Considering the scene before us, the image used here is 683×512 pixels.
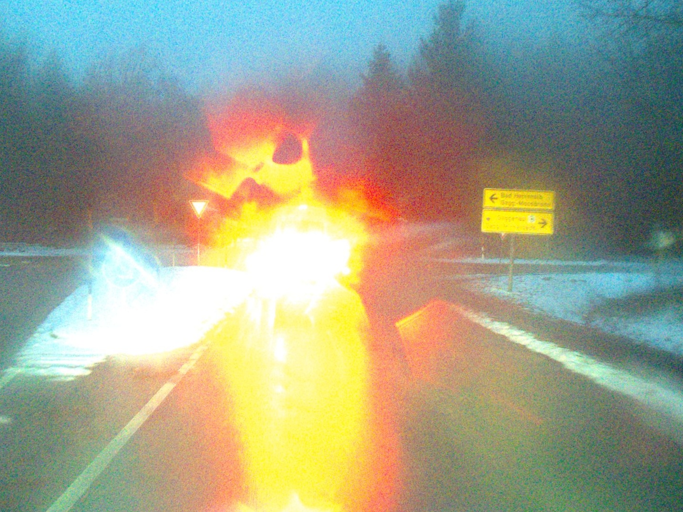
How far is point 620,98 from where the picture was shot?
20372mm

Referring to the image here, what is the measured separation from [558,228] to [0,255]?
33.3 meters

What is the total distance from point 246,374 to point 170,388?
1.18 metres

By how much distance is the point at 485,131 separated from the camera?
24623 millimetres

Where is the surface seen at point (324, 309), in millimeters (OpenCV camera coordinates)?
(-350, 1049, 15798)

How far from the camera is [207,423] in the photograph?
6.65 m

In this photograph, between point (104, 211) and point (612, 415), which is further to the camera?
point (104, 211)

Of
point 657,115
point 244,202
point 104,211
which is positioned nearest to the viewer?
point 104,211

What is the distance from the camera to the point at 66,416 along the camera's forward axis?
681 centimetres

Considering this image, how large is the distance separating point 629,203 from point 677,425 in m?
12.7

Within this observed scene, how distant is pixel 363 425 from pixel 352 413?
0.27 m

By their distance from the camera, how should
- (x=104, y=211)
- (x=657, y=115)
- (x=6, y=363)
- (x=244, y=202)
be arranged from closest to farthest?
(x=6, y=363), (x=104, y=211), (x=657, y=115), (x=244, y=202)

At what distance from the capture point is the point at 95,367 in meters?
9.31

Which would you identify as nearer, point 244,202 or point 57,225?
point 57,225

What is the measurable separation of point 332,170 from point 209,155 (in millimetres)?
39577

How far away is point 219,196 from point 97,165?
21639 mm

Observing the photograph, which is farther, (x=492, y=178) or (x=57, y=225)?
(x=492, y=178)

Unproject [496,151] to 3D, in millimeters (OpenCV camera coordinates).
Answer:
(4934, -3166, 24626)

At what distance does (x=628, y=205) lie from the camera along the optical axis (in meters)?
19.0

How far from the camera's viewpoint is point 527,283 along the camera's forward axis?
97.0ft

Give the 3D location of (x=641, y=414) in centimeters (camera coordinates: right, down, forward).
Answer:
(294, 148, 765)

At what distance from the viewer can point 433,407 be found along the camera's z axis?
299 inches

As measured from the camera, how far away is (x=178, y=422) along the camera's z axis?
6679 mm
